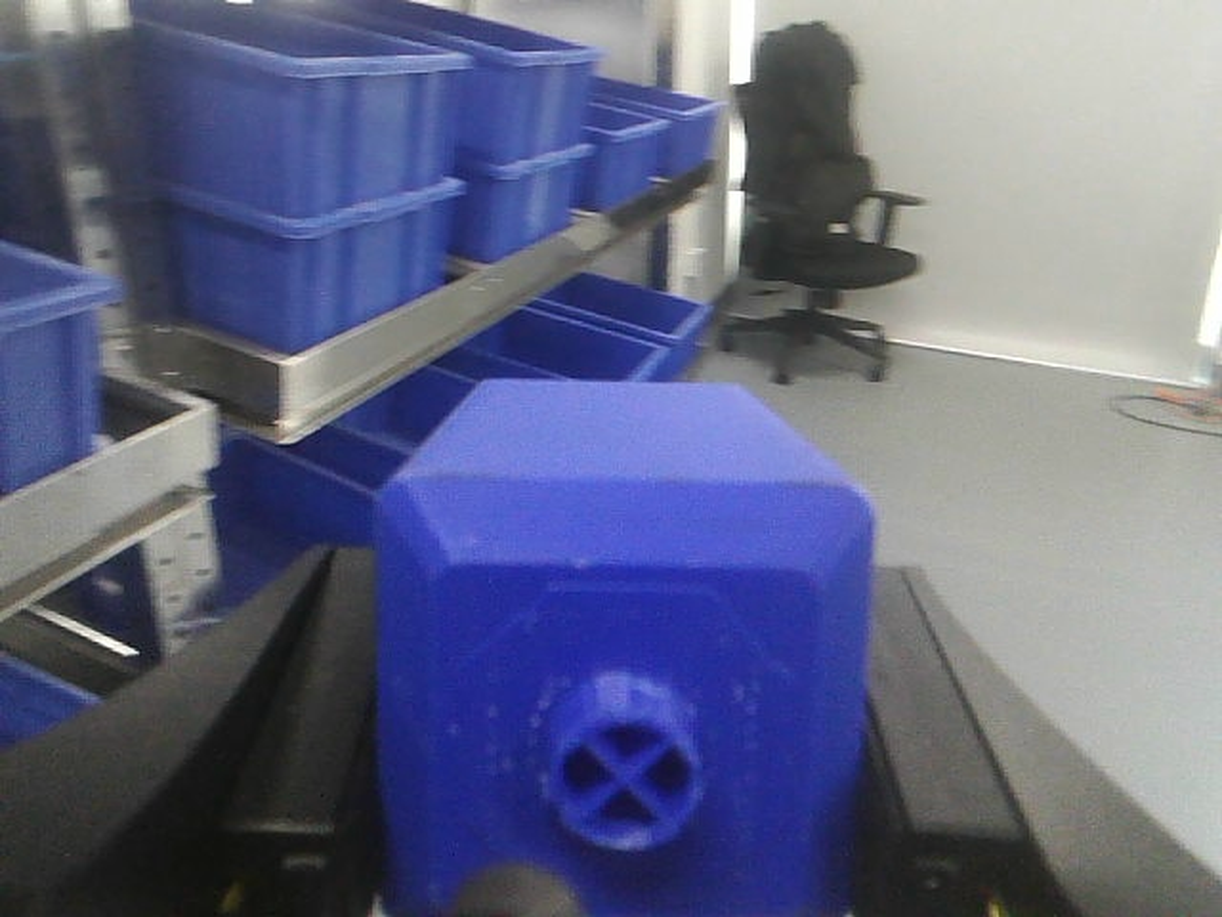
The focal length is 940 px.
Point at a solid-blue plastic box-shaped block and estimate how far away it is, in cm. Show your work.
Location: (627, 537)
Endpoints: (377, 648), (867, 648)
Apparent span = 867 - 377 = 490 px
Actual span ≈ 4.4 cm
Depth = focal length * actual span / apparent span = 940 * 4.4 / 490 = 8.4 cm
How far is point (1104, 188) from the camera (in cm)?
350.0
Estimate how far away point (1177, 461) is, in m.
3.123
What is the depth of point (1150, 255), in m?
3.549
